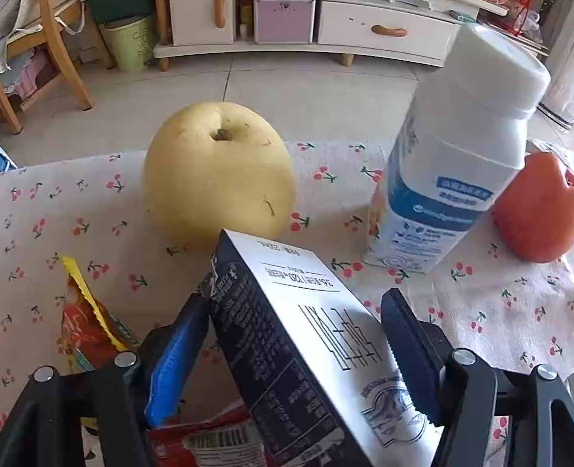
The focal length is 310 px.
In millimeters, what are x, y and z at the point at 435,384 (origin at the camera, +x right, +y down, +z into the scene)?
(39, 41, 69)

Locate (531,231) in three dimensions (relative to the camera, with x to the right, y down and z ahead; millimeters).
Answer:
(163, 1, 158)

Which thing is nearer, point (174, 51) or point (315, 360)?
point (315, 360)

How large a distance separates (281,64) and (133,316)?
4.095 feet

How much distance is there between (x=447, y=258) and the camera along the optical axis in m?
0.181

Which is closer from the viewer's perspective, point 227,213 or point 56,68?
point 227,213

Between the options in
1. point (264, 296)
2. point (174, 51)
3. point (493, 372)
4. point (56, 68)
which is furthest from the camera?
point (56, 68)

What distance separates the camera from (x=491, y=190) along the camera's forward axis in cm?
10.6

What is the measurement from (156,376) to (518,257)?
0.766 ft

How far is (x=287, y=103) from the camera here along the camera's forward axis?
0.983 m

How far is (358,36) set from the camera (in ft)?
3.192

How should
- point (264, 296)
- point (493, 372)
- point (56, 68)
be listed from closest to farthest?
1. point (493, 372)
2. point (264, 296)
3. point (56, 68)

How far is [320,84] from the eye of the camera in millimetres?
1061

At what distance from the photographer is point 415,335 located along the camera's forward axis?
87 mm

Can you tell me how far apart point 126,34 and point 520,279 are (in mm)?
1397

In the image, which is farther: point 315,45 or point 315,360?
point 315,45

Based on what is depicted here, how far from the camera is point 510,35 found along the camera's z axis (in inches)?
34.11

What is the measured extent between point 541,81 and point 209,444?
0.181m

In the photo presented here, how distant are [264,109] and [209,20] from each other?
43.3 centimetres

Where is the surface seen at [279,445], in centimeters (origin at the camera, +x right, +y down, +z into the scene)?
(-0.3, 6.6, 7.9)

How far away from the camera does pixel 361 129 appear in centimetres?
92.6

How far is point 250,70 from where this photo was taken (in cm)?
110.5

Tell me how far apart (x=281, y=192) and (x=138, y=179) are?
12.5 cm
